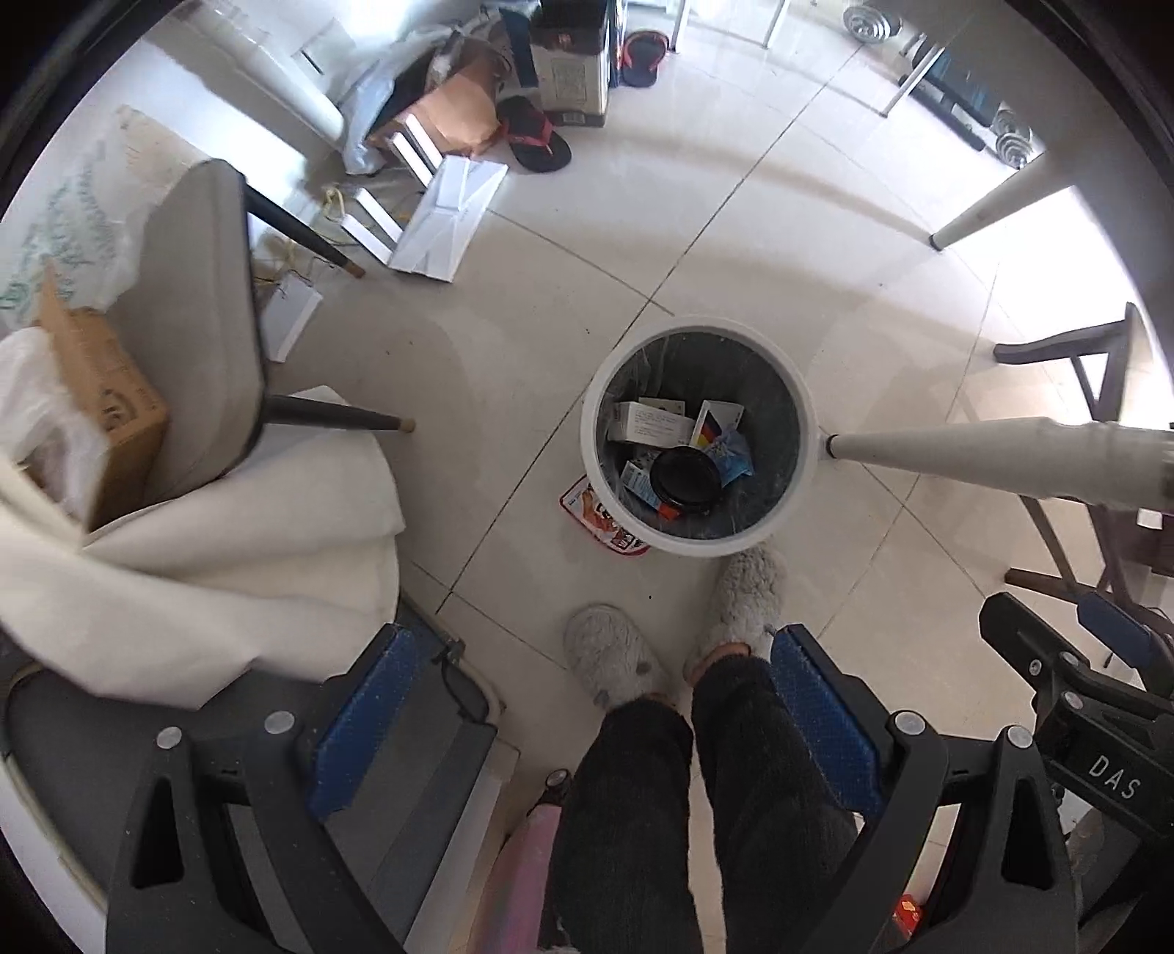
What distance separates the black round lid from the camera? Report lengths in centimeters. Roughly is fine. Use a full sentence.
The camera's distance to the black round lid comes out to 53 cm.
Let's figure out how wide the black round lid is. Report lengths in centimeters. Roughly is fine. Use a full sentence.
The black round lid is roughly 9 cm across.
